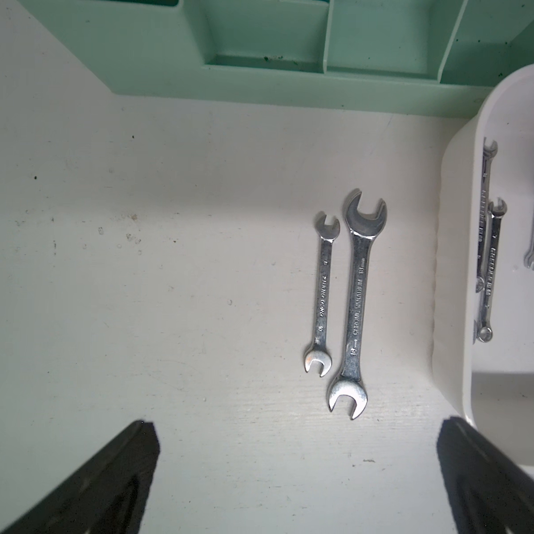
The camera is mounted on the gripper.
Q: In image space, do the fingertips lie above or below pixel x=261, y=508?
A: In the photo, the fingertips are above pixel x=261, y=508.
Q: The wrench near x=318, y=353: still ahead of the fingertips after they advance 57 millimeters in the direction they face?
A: Yes
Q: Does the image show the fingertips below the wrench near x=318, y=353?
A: Yes.
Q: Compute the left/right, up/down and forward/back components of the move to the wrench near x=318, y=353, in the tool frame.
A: You'd move 14 millimeters to the right, 85 millimeters down and 126 millimeters forward.
